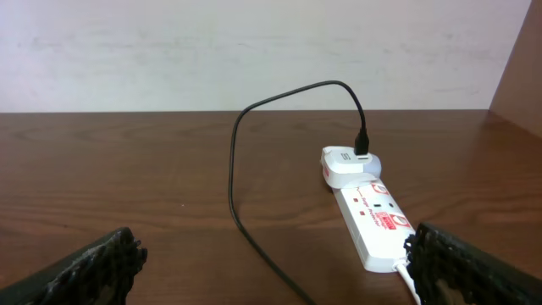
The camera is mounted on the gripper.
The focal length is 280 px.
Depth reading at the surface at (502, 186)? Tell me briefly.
38.3 cm.
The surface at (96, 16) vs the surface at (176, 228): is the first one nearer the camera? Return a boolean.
False
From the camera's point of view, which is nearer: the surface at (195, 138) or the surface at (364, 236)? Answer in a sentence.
The surface at (364, 236) is in front.
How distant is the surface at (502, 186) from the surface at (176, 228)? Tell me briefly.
Straight line: 44.1 cm.
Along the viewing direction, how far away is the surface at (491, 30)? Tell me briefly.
About 56.1 cm from the camera.
